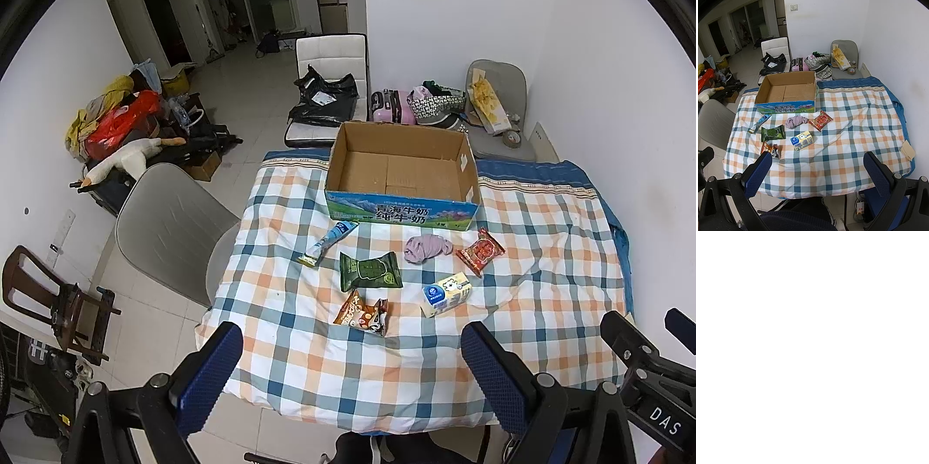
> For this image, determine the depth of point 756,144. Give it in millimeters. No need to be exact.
About 543 mm.
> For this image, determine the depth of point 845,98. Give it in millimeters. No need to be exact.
About 676 mm.
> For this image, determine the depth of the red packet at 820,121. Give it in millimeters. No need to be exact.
About 596 mm.
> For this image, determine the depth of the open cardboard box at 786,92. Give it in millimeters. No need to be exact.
About 730 mm.
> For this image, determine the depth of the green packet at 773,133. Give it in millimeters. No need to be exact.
About 570 mm.
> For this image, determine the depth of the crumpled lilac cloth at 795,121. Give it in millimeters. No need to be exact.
About 601 mm.
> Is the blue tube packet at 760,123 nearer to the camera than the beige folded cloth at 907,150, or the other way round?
The beige folded cloth is nearer the lens.
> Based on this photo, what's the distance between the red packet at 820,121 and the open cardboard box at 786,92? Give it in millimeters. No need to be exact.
325 mm
